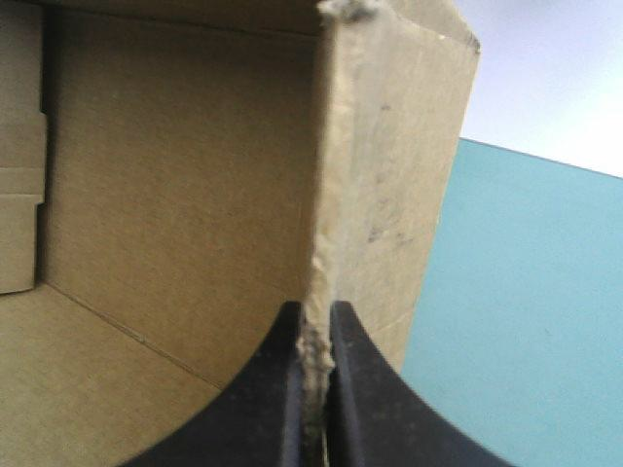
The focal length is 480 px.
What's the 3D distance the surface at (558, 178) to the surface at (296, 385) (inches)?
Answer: 21.5
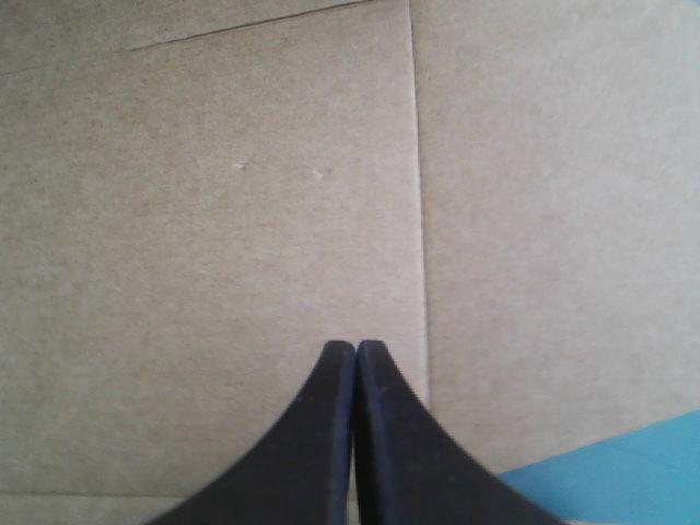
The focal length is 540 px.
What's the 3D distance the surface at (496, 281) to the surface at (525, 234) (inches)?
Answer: 1.1
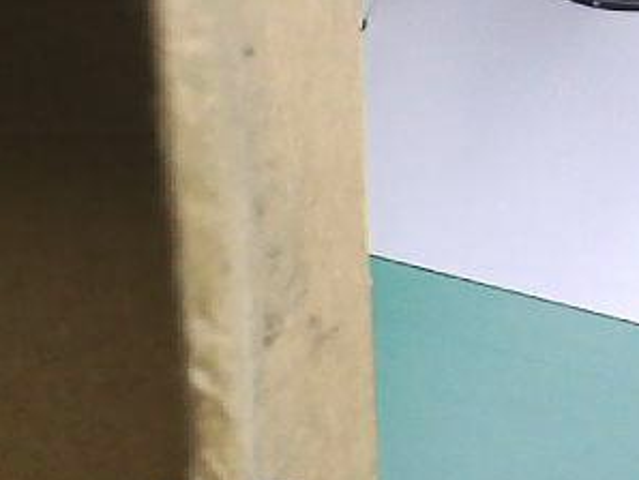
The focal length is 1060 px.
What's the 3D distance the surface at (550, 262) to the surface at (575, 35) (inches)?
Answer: 29.6
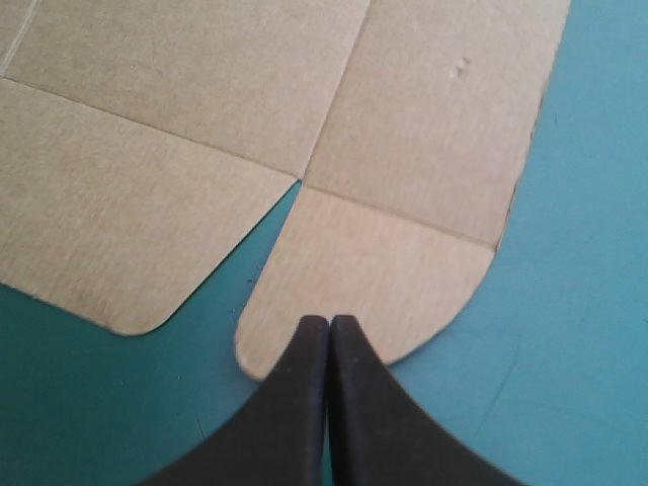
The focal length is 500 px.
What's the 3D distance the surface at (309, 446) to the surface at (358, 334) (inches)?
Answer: 1.6
